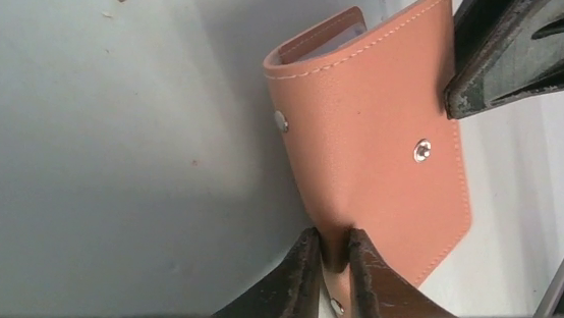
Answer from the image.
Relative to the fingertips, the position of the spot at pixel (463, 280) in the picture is lower.
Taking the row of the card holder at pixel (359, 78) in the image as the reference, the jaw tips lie below it.
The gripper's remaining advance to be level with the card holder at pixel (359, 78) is 21 millimeters.
